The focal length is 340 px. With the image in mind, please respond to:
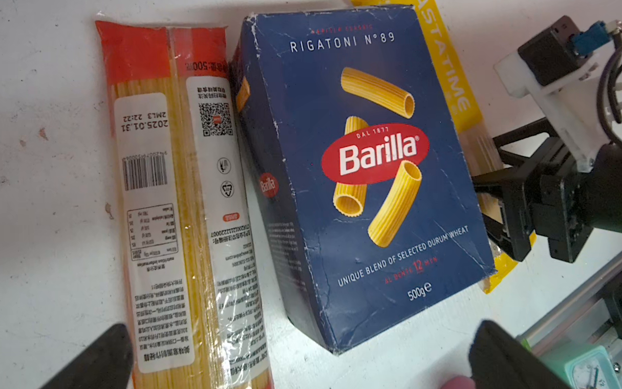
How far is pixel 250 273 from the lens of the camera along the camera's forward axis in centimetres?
24.2

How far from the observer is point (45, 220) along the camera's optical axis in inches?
8.61

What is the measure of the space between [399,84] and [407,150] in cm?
4.7

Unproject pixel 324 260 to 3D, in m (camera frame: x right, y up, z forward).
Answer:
(0.008, -0.035, 0.208)

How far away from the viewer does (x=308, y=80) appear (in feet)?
0.722

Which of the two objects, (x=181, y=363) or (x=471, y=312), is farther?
(x=471, y=312)

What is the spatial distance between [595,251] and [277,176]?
401 millimetres

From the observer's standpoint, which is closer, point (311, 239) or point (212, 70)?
point (311, 239)

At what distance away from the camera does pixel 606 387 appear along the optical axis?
0.354m

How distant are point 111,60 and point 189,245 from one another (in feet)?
0.420

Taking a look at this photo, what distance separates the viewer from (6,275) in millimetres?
211

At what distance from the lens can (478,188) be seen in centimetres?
27.9

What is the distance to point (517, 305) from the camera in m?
0.361

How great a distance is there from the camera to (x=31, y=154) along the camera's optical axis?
217mm

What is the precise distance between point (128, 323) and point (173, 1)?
8.76 inches

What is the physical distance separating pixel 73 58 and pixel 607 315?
22.37 inches

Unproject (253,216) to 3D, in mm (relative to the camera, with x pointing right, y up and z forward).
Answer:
(-45, -14, 269)

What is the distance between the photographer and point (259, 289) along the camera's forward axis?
25.2 cm

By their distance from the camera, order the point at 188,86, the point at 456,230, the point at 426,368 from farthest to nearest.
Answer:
the point at 426,368
the point at 456,230
the point at 188,86

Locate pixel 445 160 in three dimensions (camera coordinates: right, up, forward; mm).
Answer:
(98, 24, 253)

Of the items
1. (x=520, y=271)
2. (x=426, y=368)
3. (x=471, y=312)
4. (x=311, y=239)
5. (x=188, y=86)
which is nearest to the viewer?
(x=311, y=239)

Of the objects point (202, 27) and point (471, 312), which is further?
point (471, 312)
